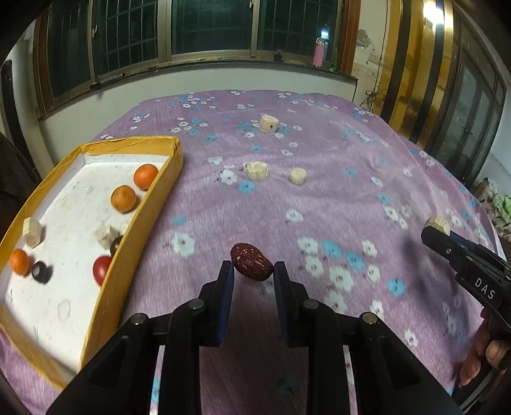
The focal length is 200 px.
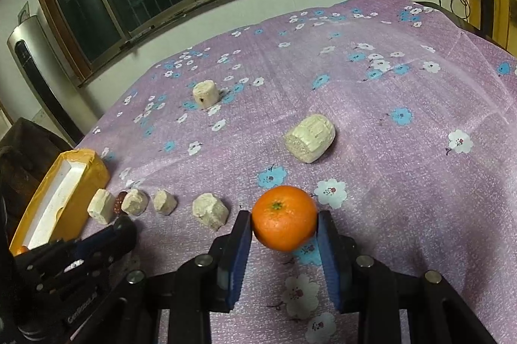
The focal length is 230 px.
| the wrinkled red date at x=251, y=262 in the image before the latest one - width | 19 mm |
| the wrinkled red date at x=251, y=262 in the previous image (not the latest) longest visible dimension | 30 mm |
